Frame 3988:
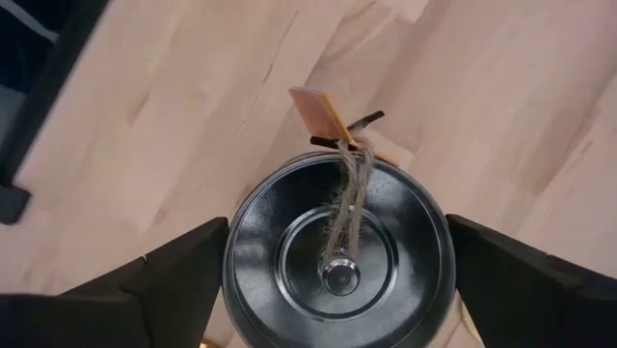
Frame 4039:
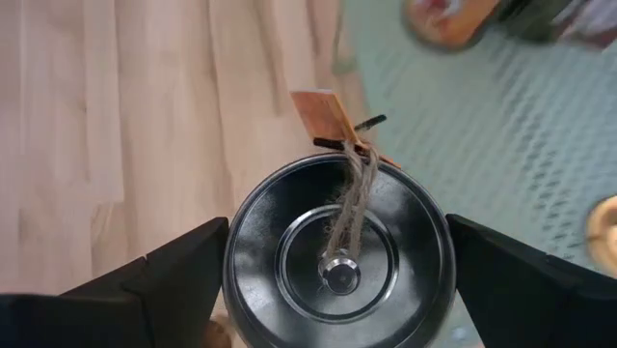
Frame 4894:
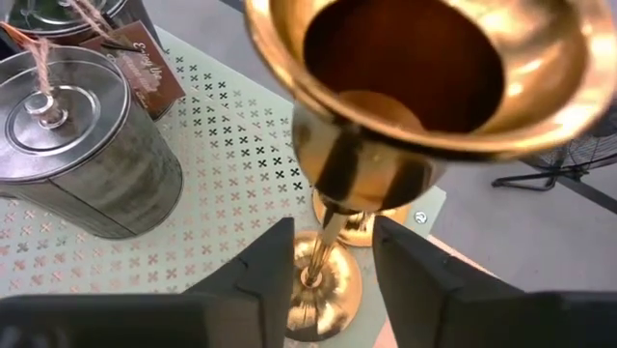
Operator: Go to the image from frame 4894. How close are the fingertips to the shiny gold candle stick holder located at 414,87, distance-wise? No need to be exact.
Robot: 5 cm.
